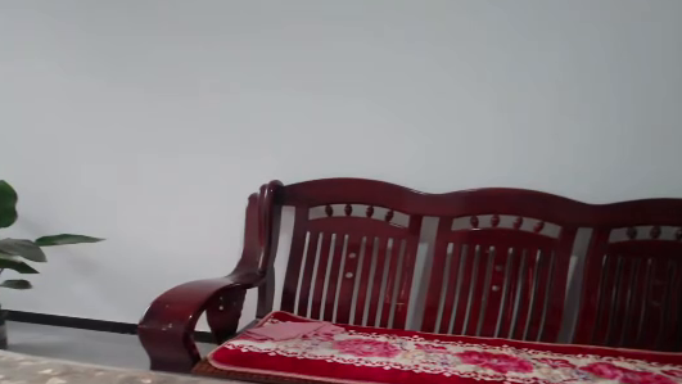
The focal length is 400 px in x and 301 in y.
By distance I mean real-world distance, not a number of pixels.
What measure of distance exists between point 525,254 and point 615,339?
1.584 ft

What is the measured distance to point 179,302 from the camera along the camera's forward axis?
924 mm

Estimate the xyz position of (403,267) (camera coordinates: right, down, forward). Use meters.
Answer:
(0.213, 0.332, 1.348)

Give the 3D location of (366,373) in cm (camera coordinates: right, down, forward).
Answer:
(5.6, 54.0, 81.7)

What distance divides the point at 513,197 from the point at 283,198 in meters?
0.78

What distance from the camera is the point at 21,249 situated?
1377 millimetres

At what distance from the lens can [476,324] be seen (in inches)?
49.53

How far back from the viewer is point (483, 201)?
1378 mm

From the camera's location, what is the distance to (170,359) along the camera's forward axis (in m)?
0.85

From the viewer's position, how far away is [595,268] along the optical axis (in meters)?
1.28

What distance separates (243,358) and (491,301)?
33.54 inches

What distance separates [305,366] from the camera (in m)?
0.85

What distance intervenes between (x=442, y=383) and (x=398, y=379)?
0.325ft

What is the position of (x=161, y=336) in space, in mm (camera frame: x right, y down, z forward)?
(-416, 426, 852)

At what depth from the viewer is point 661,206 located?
4.346ft

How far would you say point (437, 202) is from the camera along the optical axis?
1.41m
